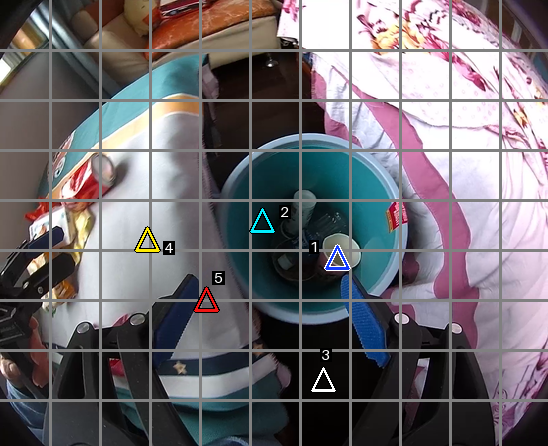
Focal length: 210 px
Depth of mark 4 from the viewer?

8.0 inches

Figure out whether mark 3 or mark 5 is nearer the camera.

Mark 5

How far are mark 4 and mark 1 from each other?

11.8 inches

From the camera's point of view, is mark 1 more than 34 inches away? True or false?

False

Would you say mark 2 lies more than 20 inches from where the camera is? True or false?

False

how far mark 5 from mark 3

15.8 inches

